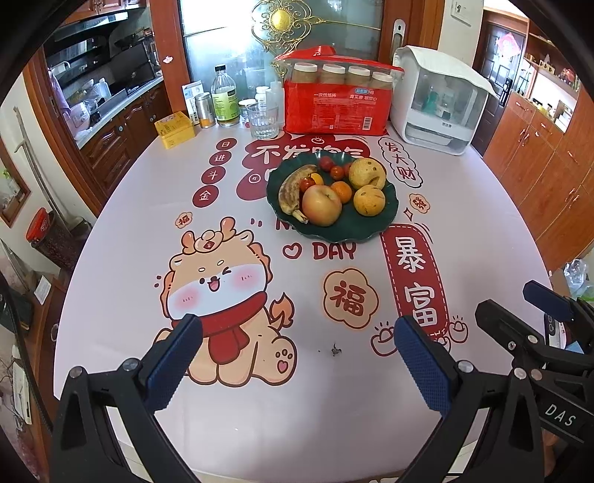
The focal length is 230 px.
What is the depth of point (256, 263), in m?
0.339
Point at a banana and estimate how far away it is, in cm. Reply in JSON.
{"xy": [291, 190], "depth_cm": 37.0}
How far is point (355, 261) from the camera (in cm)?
34.1
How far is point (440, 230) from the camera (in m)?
0.378
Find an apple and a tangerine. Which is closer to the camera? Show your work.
Apple: pixel (321, 205), depth ≈ 32.9 cm
Tangerine: pixel (342, 191), depth ≈ 37.0 cm
Compare the depths: 32.9 < 37.0
Closer to the camera: apple
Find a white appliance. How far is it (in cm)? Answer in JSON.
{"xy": [438, 100], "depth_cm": 42.4}
